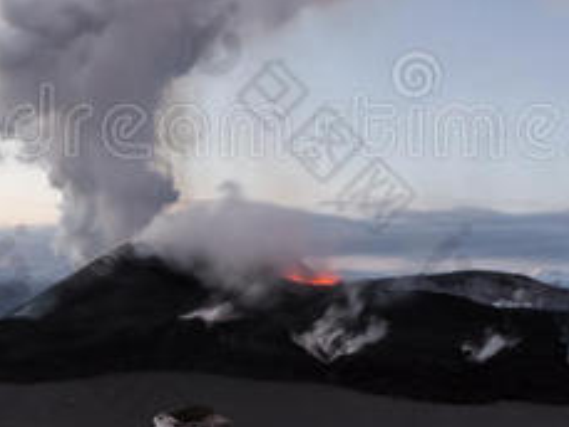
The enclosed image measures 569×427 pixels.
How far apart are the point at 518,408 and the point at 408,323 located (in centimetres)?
874

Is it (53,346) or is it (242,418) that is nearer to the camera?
(242,418)

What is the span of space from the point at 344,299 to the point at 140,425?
52.9 ft

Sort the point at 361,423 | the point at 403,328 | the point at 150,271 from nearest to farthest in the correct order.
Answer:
the point at 361,423, the point at 403,328, the point at 150,271

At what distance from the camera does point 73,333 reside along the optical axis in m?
50.3

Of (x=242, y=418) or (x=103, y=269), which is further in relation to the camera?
(x=103, y=269)

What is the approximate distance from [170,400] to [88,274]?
19.6m

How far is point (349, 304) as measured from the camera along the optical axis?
50.9m

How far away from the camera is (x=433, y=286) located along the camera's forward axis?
57121 millimetres

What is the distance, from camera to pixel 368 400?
4192cm

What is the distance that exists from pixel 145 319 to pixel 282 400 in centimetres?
1288

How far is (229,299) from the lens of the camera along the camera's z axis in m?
53.4

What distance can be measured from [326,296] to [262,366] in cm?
849

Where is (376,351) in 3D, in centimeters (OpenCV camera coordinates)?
(486, 719, 4527)

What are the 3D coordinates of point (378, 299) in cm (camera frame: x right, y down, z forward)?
(566, 508, 5096)

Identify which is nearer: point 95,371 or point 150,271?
point 95,371

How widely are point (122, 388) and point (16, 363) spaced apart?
7.37 metres

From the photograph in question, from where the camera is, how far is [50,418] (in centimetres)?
4054

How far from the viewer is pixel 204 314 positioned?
5093cm

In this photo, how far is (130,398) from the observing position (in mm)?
42906

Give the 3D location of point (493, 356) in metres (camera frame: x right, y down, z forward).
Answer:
(10.88, 7.38, 44.77)

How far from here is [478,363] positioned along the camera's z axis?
44216 millimetres

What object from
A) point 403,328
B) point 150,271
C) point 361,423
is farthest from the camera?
point 150,271
